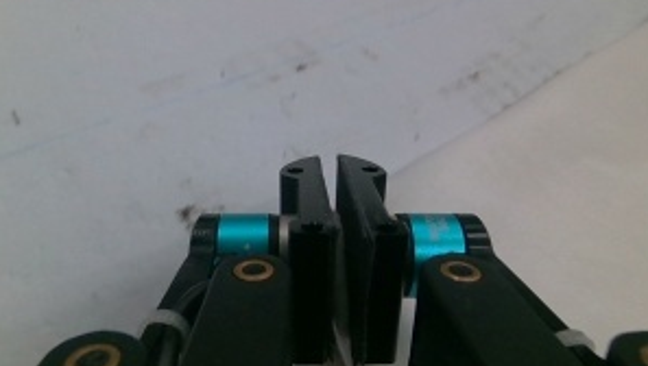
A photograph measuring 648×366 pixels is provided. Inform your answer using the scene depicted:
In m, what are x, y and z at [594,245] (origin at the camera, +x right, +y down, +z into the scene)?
(0.089, 0.021, 0.164)

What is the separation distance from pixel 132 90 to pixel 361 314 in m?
0.106

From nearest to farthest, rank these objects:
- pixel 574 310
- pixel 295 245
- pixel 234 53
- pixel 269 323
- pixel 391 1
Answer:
1. pixel 269 323
2. pixel 295 245
3. pixel 574 310
4. pixel 234 53
5. pixel 391 1

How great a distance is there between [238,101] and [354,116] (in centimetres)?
4.1

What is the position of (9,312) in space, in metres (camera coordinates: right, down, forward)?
(-0.070, 0.029, 0.099)

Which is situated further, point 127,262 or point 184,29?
point 184,29

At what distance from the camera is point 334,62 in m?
0.183

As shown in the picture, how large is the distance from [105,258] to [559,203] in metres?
0.148

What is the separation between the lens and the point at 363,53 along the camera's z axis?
0.191 meters

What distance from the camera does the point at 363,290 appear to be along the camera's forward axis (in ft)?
0.278

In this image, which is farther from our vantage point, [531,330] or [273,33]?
[273,33]

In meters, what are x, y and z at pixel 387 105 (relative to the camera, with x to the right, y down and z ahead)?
(0.023, -0.028, 0.177)

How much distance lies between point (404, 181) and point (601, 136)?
0.100 meters

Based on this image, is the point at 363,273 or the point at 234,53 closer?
the point at 363,273

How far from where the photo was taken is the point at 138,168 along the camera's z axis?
0.429 ft

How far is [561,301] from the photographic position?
5.73 inches

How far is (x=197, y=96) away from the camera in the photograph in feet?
0.501

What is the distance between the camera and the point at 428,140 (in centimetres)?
17.2

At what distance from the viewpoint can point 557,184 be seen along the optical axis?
0.177 metres

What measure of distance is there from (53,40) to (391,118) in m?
0.118

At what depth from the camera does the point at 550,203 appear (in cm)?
17.0

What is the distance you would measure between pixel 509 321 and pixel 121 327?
0.272 ft

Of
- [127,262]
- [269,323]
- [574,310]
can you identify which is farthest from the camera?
[574,310]
